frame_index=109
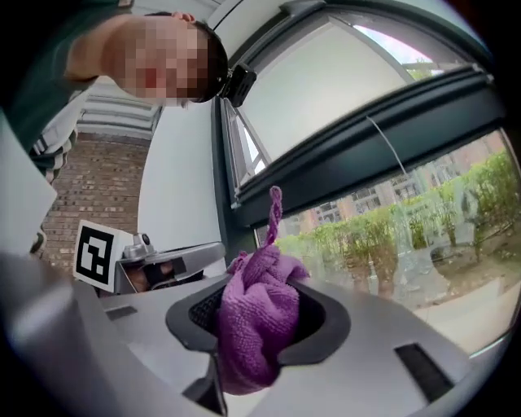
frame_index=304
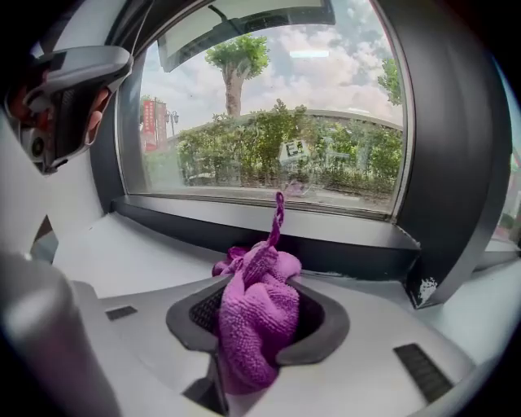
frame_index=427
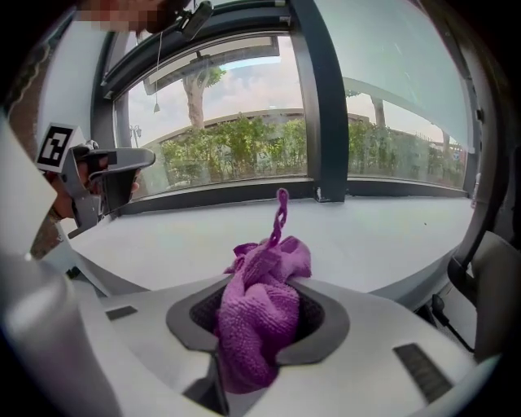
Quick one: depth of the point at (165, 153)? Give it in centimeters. 39.3
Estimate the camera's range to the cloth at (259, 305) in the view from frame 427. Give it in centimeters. 6.2
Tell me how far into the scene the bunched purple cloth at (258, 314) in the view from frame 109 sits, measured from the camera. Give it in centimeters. 5.8
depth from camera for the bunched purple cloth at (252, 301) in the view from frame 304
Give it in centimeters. 6.4
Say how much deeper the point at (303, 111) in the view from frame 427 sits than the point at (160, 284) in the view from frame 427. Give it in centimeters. 16.8
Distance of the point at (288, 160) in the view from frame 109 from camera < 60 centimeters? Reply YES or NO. YES.
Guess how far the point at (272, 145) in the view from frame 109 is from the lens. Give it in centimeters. 56.5
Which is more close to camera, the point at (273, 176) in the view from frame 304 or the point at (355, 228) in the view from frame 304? point at (355, 228) in the view from frame 304
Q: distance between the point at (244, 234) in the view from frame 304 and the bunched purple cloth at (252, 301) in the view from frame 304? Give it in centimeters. 8.1
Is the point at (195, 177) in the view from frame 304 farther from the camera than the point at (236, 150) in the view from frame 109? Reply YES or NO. NO.
